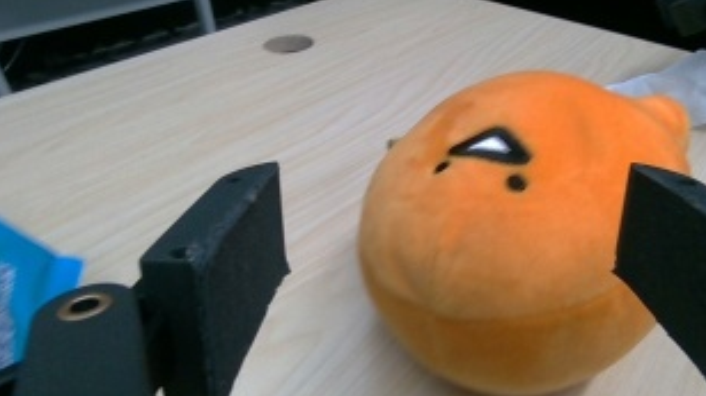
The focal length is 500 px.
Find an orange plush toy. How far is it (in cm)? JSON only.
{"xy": [493, 200], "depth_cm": 14.9}
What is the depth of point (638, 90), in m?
0.407
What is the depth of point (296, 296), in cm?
23.9
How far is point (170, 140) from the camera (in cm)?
34.8
